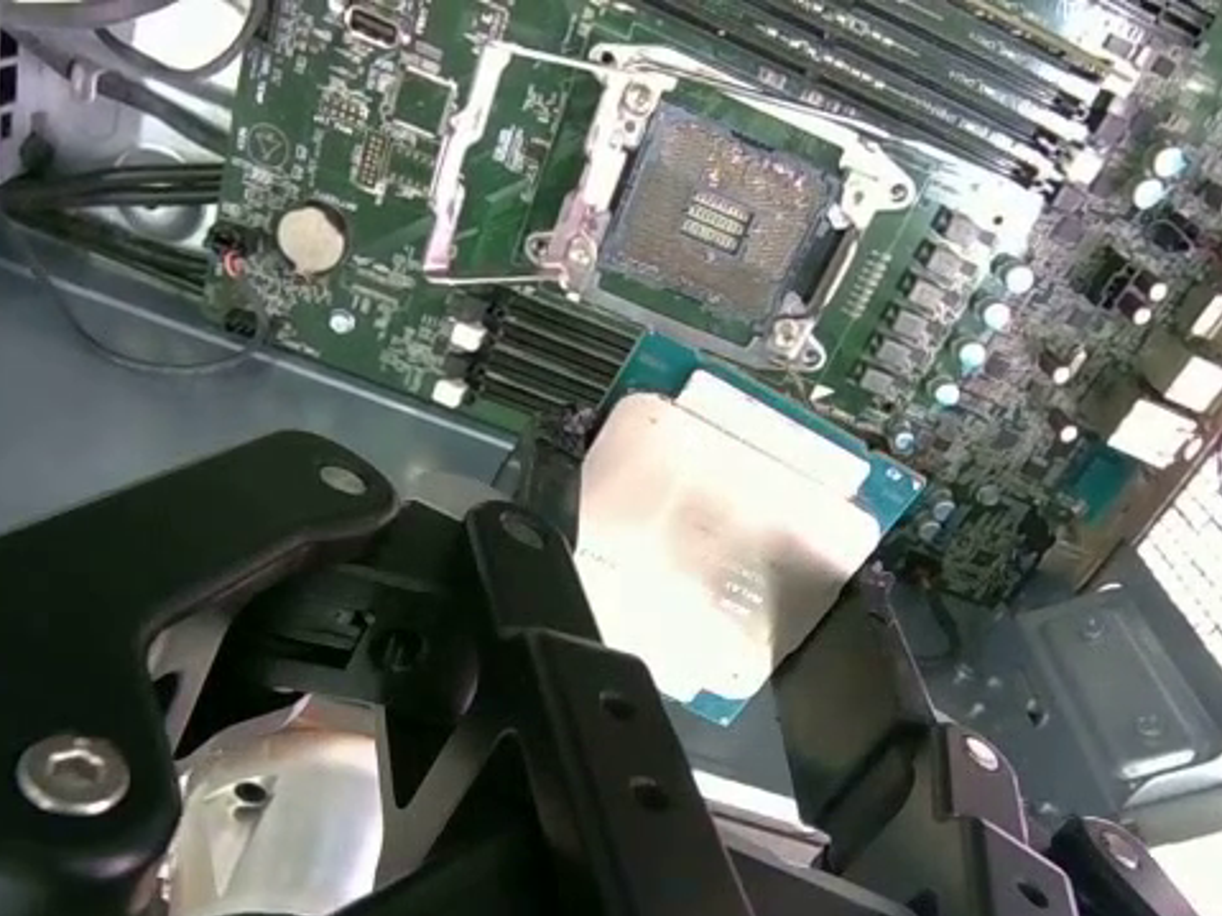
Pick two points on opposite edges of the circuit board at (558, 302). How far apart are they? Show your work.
Actual size ≈ 30.5 cm
Edges: (210, 302), (1174, 302)
Size in pixels = 1174 − 210 = 964 px
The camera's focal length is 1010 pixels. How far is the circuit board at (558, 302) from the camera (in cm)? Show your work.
Distance = focal length × actual size ÷ size in pixels = 1010 × 30.5 ÷ 964 = 32.0 cm
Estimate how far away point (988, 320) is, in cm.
31.2
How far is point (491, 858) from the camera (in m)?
0.078
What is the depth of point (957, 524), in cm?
36.4
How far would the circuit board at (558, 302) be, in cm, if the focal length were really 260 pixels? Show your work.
Distance = focal length × actual size ÷ size in pixels = 260 × 30.5 ÷ 964 = 8.2 cm
